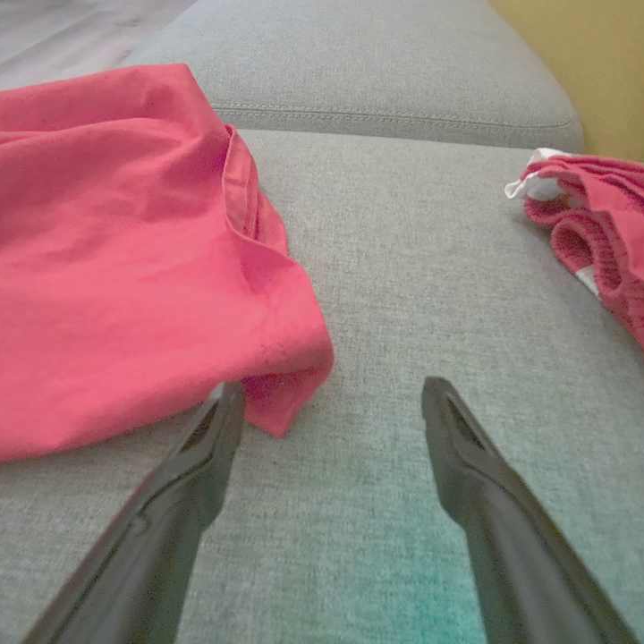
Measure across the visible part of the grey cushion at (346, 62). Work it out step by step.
Real span ≈ 48.2 cm
Edge pixels: (141, 48), (553, 77)
Apparent span = sqrt((553 - 141)^2 + (77 - 48)^2) = 413 px
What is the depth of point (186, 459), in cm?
8.1
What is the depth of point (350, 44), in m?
0.492
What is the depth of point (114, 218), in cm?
18.7
